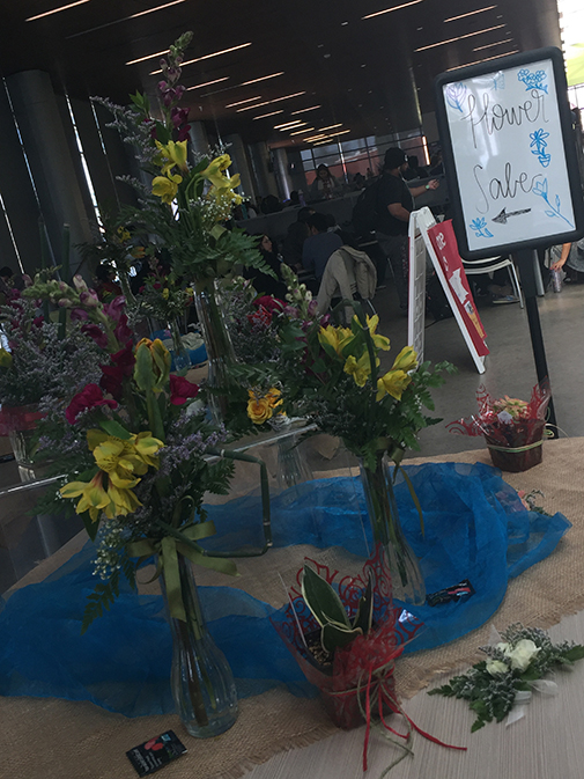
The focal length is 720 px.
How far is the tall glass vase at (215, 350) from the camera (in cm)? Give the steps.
Edge pixels: (202, 282), (223, 420)
Real size ≈ 32.6 cm
Size in pixels = √((223 - 202)² + (420 - 282)²) = 140 px
Depth = focal length · real size / size in pixels = 720 · 32.6 / 140 = 167.7 cm
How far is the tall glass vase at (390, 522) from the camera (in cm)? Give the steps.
Edge pixels: (370, 468), (412, 604)
Real size ≈ 25.2 cm
Size in pixels = √((412 - 370)² + (604 - 468)²) = 142 px
Depth = focal length · real size / size in pixels = 720 · 25.2 / 142 = 127.8 cm
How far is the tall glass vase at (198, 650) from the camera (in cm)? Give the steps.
Edge pixels: (180, 555), (224, 732)
Real size ≈ 26.4 cm
Size in pixels = √((224 - 180)² + (732 - 555)²) = 182 px
Depth = focal length · real size / size in pixels = 720 · 26.4 / 182 = 104.4 cm
